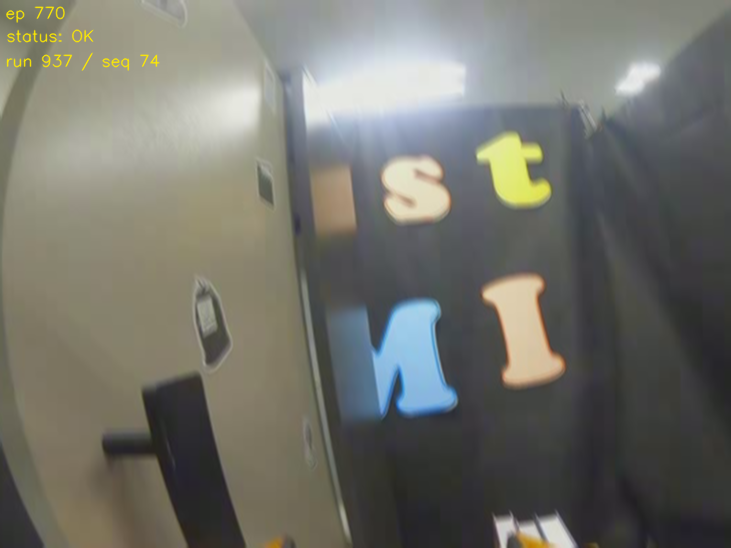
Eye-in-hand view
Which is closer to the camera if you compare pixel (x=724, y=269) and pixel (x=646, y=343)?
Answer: pixel (x=724, y=269)
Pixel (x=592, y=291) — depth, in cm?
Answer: 93.0 centimeters
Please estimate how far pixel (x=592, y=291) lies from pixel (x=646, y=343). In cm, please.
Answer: 19.0 centimeters
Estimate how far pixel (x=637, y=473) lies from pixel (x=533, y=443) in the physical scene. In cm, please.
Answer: 25.6 centimeters
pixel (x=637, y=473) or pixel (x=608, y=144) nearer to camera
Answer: pixel (x=637, y=473)
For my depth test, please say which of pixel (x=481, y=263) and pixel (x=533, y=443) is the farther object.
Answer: pixel (x=481, y=263)
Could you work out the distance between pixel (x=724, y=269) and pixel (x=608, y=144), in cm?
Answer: 49.6 centimeters
